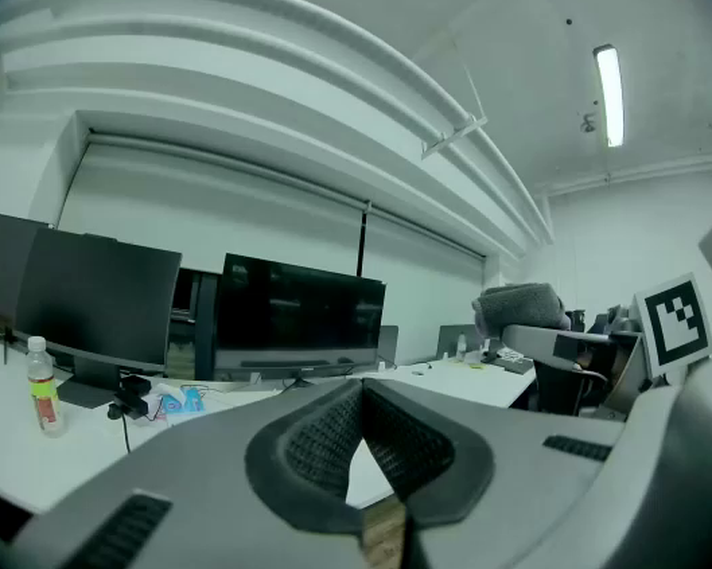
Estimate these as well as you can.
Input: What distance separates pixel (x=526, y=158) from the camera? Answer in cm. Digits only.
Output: 199.5
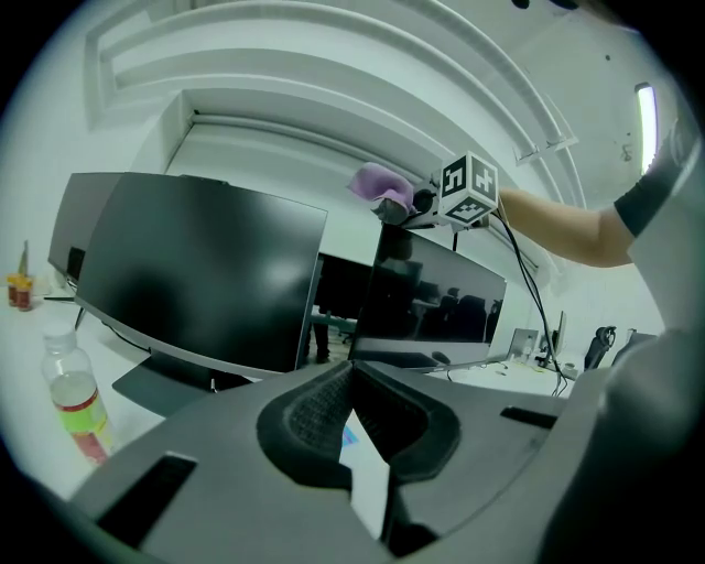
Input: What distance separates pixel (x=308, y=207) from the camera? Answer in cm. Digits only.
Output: 31.7
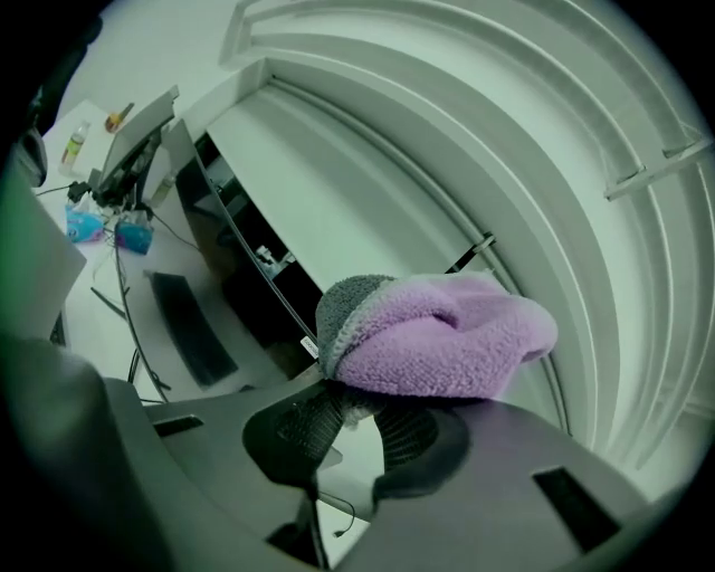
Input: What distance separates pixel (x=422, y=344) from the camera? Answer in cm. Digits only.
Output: 7.0
